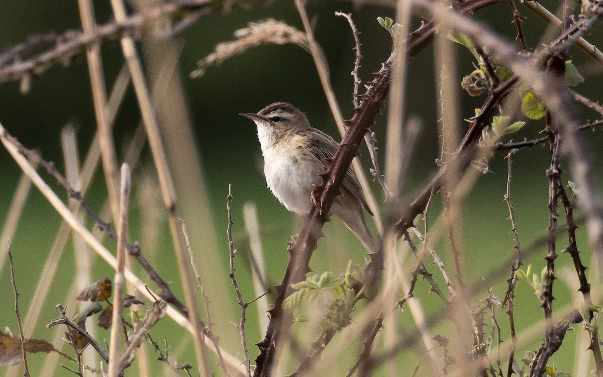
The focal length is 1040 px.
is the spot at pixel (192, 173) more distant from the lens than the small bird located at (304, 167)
No
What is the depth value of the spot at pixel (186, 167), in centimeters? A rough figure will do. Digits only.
39
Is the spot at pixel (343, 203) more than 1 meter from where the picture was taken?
No
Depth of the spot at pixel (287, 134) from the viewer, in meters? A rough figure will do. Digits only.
0.66
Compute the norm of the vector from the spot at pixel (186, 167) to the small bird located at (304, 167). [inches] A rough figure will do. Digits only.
10
